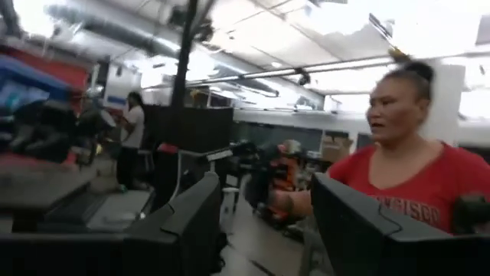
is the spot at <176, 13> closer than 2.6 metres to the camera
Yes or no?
no
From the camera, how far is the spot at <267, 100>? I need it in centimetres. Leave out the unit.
487.0
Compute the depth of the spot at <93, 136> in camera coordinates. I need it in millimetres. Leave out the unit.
585
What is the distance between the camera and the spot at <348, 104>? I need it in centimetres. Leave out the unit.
452.7
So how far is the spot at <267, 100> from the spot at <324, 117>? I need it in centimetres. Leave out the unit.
112.8
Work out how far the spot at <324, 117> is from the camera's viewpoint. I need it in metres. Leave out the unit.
4.628
